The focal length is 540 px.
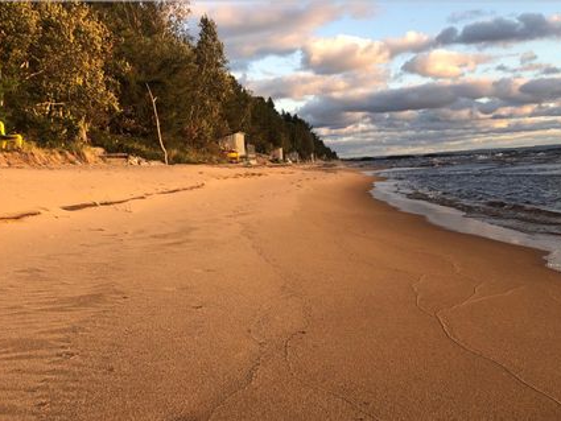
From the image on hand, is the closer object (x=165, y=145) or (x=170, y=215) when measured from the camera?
(x=170, y=215)

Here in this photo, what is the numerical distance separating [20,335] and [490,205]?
13519 mm

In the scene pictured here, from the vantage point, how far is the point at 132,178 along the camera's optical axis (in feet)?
54.7

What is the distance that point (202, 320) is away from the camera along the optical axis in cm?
370

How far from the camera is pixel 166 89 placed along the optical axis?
3695cm

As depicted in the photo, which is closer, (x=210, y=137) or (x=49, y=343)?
(x=49, y=343)

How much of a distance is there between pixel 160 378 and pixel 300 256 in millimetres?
3463

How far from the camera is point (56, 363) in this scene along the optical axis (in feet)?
9.69

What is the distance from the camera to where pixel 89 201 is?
35.0ft

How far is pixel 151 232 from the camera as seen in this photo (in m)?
7.47

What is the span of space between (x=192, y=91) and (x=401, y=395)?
40.4m

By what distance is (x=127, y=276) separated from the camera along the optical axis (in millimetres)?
4905

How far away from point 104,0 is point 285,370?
47.0 m

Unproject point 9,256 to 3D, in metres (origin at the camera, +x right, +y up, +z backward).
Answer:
(-2.69, -0.46, -5.56)

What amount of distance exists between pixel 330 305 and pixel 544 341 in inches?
60.1

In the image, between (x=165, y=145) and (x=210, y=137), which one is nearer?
(x=165, y=145)

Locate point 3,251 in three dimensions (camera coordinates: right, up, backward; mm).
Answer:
(-2886, -428, -5820)

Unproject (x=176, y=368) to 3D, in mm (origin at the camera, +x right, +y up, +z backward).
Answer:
(-552, -843, -2900)

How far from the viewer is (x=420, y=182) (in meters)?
28.4

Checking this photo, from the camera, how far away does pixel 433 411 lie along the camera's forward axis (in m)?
2.44

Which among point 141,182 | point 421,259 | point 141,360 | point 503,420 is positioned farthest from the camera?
point 141,182

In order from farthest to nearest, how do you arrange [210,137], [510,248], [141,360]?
[210,137]
[510,248]
[141,360]

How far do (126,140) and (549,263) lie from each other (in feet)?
102
